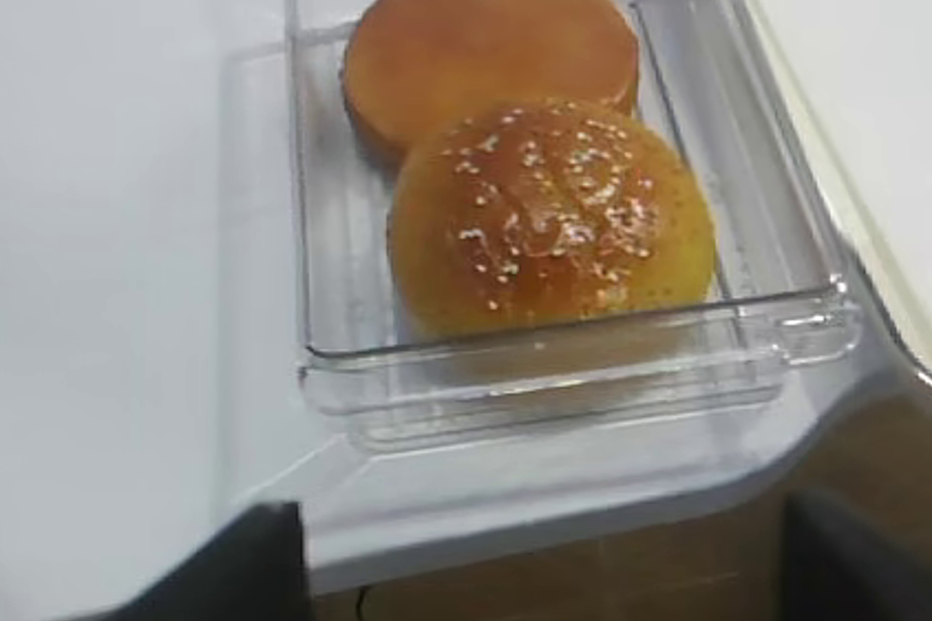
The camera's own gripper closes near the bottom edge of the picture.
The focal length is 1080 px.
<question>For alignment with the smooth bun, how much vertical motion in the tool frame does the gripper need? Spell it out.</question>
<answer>four centimetres up</answer>
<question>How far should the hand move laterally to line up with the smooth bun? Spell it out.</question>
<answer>one centimetre to the left</answer>
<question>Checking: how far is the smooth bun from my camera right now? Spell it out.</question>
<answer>thirty-five centimetres</answer>
